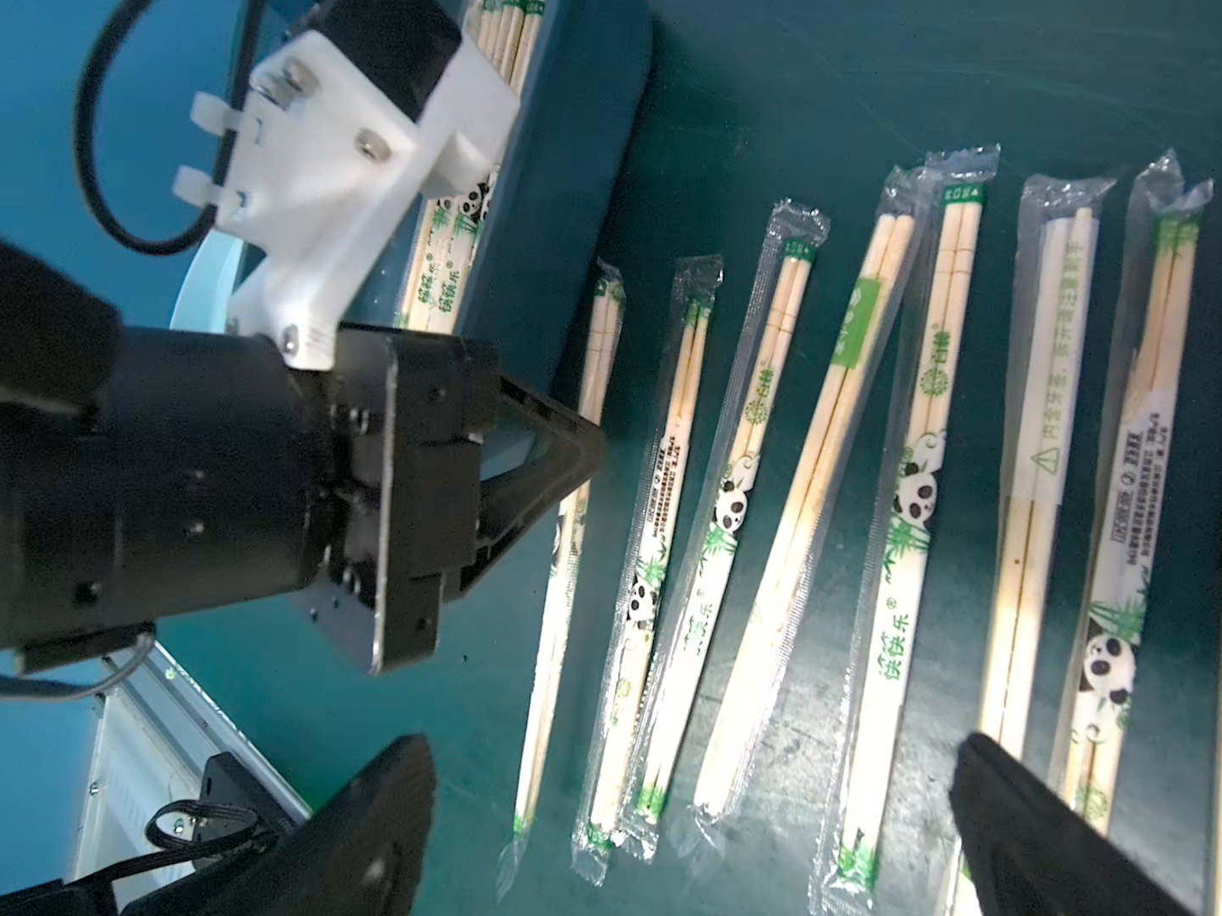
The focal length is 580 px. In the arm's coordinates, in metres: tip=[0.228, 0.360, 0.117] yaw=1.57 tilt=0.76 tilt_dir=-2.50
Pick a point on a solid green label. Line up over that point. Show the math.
Solid green label: at (865, 298)
Where the gripper would land: (844, 667)
Offset right in the picture ~ 0.012 m
Offset up in the picture ~ 0.111 m
Picture right, in the arm's axes = (cos(yaw), sin(yaw)) = (cos(1.57), sin(1.57)) = (0.001, 1.000)
Picture up, in the arm's axes = (-sin(yaw), cos(yaw)) = (-1.000, 0.001)
Move = offset right * picture right + offset up * picture up = 0.012 * (0.001, 1.000) + 0.111 * (-1.000, 0.001) = (-0.111, 0.012) m
New position = tip + move = (0.228, 0.360) + (-0.111, 0.012) = (0.117, 0.372) m
Length of the move = sqrt((-0.111)**2 + 0.012**2) = 0.112 m
Lined up before moving (within 0.02 m)? 0.112 >= 0.02, so no
